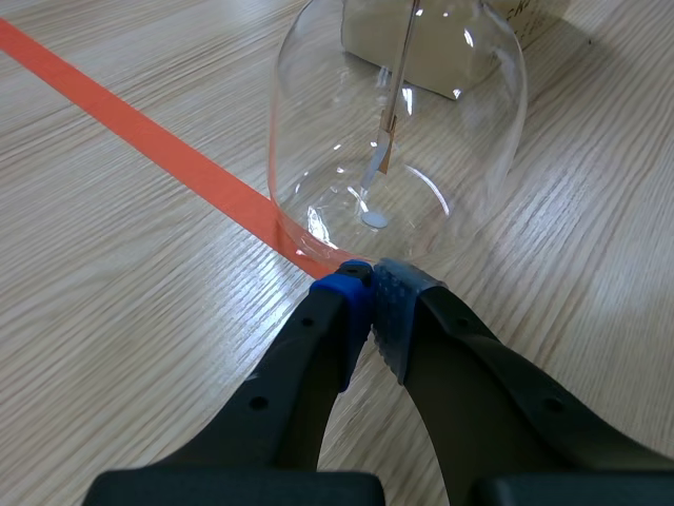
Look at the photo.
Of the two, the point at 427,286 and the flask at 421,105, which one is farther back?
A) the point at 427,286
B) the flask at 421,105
B) the flask at 421,105
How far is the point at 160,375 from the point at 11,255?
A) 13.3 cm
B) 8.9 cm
B) 8.9 cm
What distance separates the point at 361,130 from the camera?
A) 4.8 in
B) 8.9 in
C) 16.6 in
B) 8.9 in
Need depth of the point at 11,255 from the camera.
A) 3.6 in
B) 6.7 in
B) 6.7 in
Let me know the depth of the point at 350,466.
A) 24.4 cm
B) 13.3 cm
B) 13.3 cm
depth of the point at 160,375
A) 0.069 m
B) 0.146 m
B) 0.146 m
